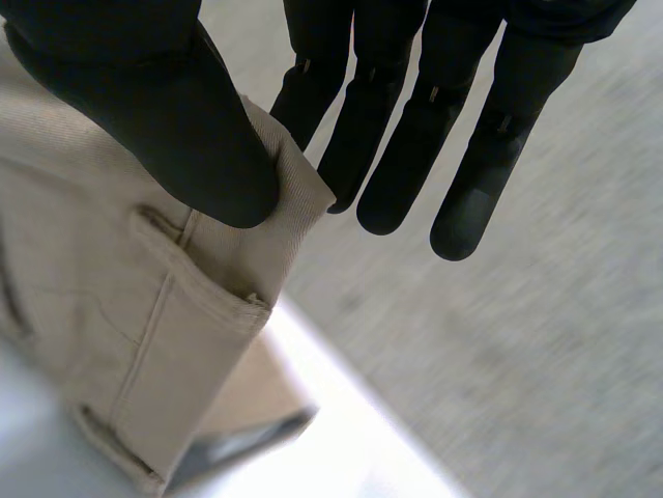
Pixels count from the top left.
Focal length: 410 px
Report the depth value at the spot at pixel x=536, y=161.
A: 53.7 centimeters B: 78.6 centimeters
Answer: A
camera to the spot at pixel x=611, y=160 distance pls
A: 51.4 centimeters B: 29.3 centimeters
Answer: A
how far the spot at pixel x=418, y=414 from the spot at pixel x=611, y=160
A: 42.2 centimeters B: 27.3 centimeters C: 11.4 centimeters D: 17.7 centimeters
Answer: A
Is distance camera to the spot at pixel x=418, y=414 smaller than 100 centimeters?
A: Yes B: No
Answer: A
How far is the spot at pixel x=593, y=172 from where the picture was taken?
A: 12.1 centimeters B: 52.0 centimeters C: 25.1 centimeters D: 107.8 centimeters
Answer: B
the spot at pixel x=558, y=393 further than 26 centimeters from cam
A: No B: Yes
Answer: B
